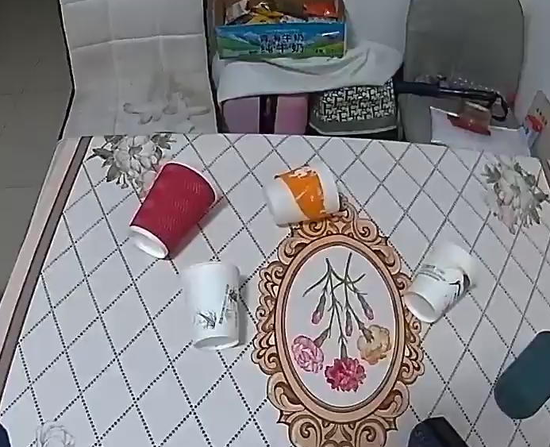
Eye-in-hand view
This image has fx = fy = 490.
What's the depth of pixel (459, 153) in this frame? 32.0 inches
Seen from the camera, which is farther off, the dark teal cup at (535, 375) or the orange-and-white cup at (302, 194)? the orange-and-white cup
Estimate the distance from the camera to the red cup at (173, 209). 24.2 inches
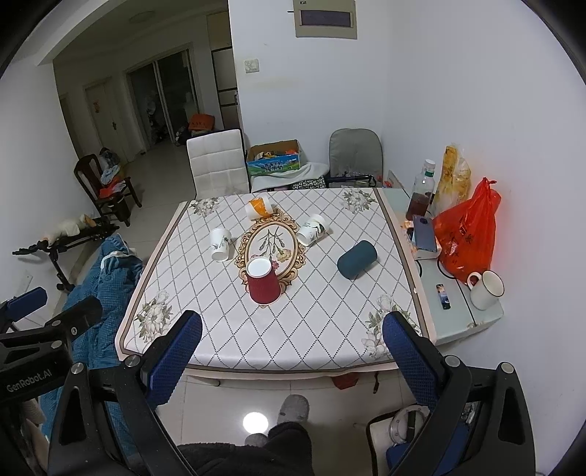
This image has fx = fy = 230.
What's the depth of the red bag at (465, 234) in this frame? 20.9 inches
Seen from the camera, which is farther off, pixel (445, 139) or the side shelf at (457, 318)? pixel (445, 139)
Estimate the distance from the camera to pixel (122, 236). 75.8 inches
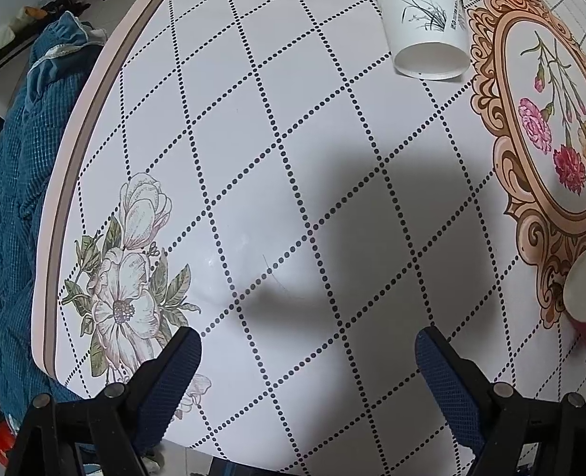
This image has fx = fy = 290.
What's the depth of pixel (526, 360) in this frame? 6.1 inches
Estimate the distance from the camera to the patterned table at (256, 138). 7.2 inches
